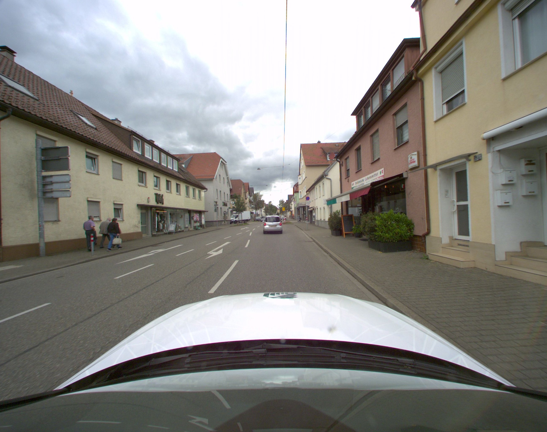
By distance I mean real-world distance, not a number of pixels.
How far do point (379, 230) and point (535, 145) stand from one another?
4.05 meters

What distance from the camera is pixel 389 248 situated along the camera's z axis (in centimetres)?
719

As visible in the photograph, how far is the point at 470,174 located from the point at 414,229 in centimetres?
263

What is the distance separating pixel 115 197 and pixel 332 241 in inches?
553

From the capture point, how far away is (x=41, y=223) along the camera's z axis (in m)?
8.91

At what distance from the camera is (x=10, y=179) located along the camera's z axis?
8.10m

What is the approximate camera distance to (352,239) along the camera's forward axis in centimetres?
1119

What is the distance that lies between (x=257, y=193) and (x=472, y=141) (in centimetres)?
5805

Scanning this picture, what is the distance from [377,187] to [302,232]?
368 inches

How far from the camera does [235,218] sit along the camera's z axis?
49.7 metres

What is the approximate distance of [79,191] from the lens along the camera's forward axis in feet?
36.1

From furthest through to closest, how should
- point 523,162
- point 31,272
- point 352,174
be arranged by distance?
point 352,174 → point 31,272 → point 523,162

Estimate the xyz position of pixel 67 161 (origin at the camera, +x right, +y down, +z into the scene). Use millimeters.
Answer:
(-9133, -2309, 8916)

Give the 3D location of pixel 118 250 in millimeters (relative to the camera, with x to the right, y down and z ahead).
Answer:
(-8318, 1823, 10723)

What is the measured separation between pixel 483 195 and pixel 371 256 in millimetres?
3146

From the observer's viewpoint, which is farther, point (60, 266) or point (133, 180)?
point (133, 180)

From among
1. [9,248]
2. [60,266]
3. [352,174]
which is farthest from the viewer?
[352,174]

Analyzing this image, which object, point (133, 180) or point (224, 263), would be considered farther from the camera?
point (133, 180)

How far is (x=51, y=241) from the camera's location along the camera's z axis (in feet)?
30.8

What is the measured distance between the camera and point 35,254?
28.8 ft

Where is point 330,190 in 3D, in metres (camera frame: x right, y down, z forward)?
(5.06, -2.26, 19.60)

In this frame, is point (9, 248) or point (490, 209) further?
point (9, 248)

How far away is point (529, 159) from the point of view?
4.25 m
